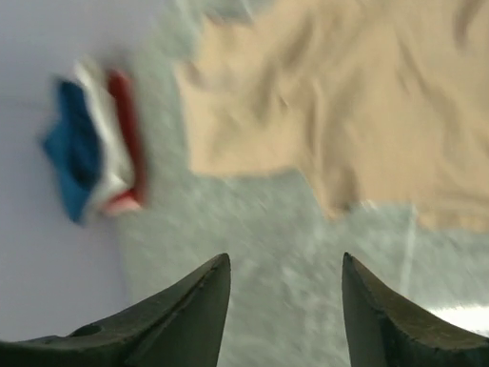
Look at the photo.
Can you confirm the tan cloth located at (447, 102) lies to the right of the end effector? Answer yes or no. Yes.
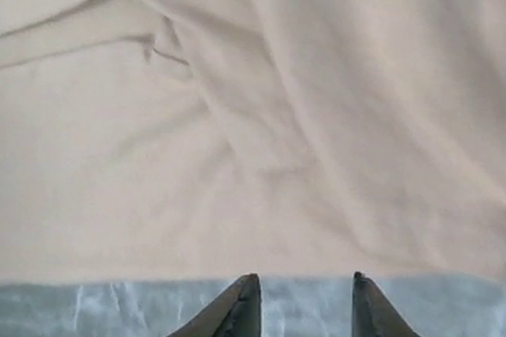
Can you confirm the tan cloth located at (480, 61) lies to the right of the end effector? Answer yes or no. Yes.
